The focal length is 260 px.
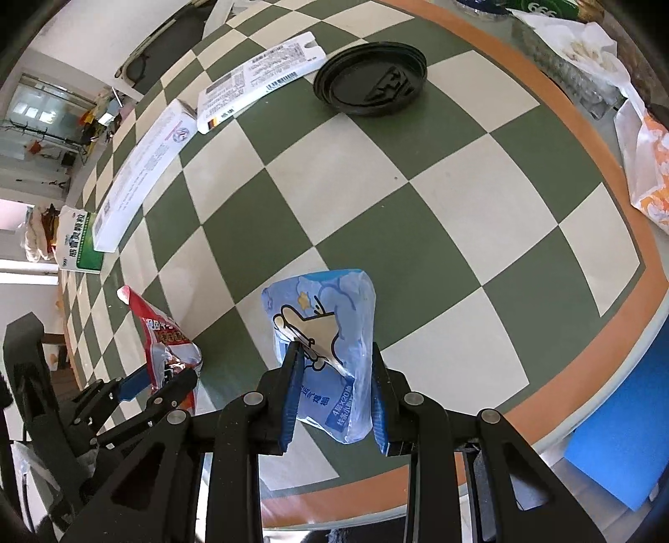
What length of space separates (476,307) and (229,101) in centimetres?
26.1

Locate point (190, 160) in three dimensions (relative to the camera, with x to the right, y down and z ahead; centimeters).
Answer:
(-13.8, -12.1, 20.5)

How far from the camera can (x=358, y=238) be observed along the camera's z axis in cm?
15.5

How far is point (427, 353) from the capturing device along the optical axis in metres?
0.140

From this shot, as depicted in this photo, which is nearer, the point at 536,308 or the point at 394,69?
the point at 536,308

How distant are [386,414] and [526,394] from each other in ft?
0.390

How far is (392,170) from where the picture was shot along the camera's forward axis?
150 millimetres

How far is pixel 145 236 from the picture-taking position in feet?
0.725

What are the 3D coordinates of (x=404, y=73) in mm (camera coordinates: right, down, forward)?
(55, -160, 142)

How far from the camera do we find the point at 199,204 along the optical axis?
0.643 ft

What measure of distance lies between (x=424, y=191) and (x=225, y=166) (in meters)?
0.160

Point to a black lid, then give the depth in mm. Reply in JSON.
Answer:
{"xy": [372, 82], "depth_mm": 150}

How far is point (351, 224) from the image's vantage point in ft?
0.513

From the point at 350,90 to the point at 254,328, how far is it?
0.191 meters

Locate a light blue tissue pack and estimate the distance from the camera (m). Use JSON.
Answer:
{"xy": [330, 334], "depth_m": 0.102}

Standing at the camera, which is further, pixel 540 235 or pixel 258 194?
pixel 258 194

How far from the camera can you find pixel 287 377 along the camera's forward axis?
9.0 centimetres

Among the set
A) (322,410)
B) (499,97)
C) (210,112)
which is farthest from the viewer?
(210,112)

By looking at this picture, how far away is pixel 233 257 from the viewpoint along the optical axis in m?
0.181
